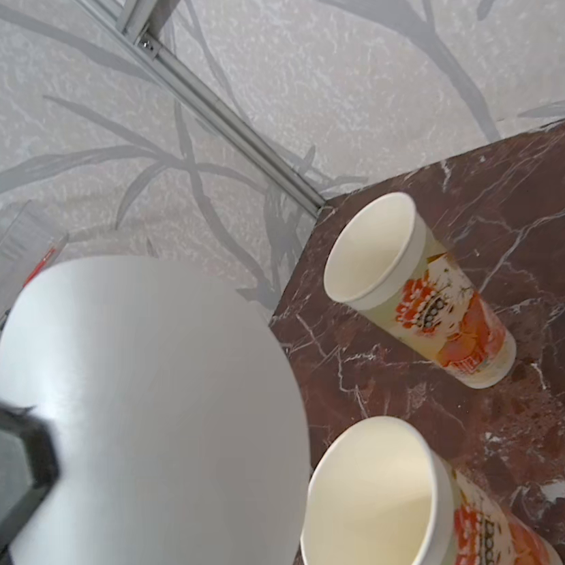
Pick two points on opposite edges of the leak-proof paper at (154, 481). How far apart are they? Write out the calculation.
Real span ~ 7.1 cm
Edges: (48, 495), (309, 462)
Span in the image = sqrt((309 - 48)**2 + (495 - 462)**2) = 263 px
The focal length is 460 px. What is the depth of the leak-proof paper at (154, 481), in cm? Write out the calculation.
Depth = focal length * real span / span in the image = 460 * 7.1 / 263 = 12.4 cm
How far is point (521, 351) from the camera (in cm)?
40.7
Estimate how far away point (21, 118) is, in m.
0.639
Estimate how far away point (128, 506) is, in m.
0.122
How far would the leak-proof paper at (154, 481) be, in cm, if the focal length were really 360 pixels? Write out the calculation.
Depth = focal length * real span / span in the image = 360 * 7.1 / 263 = 9.7 cm
